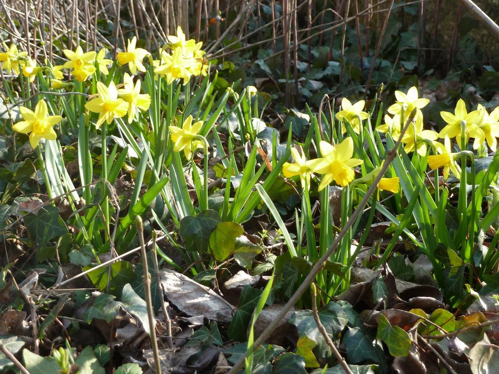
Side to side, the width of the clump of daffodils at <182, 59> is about 3.1 inches.
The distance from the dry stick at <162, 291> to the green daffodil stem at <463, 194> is 15.2 inches.
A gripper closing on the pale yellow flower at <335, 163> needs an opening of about 2.6 inches.
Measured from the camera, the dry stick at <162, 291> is 29.7 inches away.
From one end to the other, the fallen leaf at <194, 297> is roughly 4.0 inches.
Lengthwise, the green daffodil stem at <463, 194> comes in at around 6.7 inches.
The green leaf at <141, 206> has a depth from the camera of 35.9 inches.
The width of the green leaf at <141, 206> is 0.6 inches.
